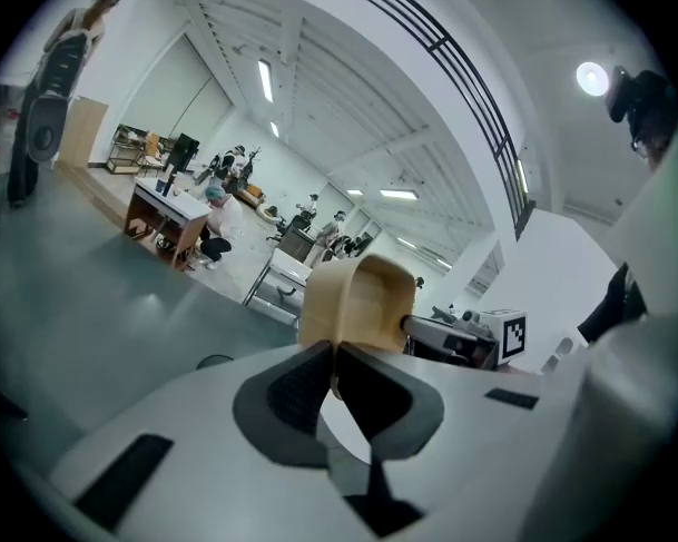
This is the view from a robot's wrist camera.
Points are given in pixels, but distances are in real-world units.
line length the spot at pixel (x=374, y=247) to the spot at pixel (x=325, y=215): 6 ft
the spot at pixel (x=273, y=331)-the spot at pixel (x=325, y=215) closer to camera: the spot at pixel (x=273, y=331)
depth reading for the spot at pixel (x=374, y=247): 19 ft
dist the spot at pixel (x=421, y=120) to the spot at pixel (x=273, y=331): 9 ft
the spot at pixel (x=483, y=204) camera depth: 5 ft
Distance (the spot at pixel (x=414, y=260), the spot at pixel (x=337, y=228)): 11 ft
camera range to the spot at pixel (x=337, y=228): 11 ft
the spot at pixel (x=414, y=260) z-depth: 18 ft
